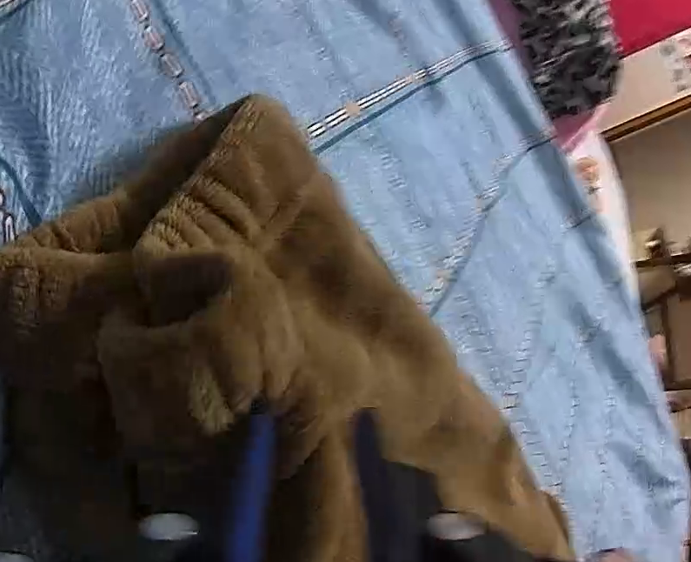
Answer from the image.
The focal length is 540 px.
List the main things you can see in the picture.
brown fuzzy garment, blue patterned fabric, black-and-white fuzzy item, gripper
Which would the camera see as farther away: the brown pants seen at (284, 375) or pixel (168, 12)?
pixel (168, 12)
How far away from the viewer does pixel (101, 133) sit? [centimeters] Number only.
18.2
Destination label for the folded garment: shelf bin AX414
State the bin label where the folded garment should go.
The folded garment should go in shelf bin AX414.
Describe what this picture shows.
A brown fuzzy garment with a gathered waistband lies on light blue fabric printed with a stitched pattern, with a blurry gripper at the bottom edge and part of a room at the right.
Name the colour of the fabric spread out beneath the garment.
light blue
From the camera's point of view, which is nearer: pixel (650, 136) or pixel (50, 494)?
pixel (50, 494)
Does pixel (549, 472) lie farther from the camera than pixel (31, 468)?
Yes.
